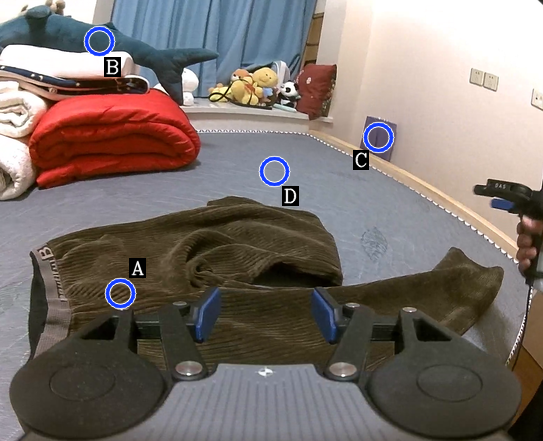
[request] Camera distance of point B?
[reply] 24.9 inches
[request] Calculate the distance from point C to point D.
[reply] 33.2 inches
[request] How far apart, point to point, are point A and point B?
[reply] 36.6 inches
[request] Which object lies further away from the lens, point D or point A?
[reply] point D
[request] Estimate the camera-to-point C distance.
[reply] 55.8 inches
